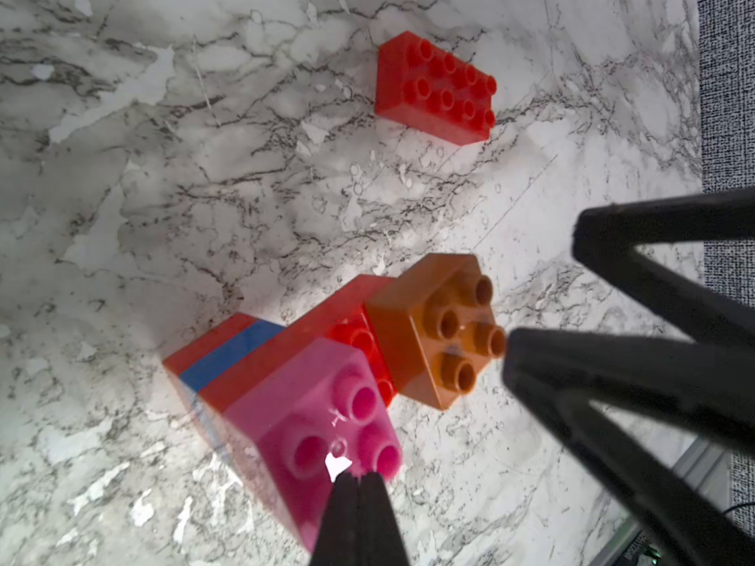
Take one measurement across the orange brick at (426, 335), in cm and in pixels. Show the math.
Physical size ≈ 3.5 cm
Endpoints: (382, 352), (491, 311)
Apparent size = √((491 − 382)² + (352 − 311)²) = 116 px
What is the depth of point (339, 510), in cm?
8.2
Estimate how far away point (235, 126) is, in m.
0.158
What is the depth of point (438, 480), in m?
0.227
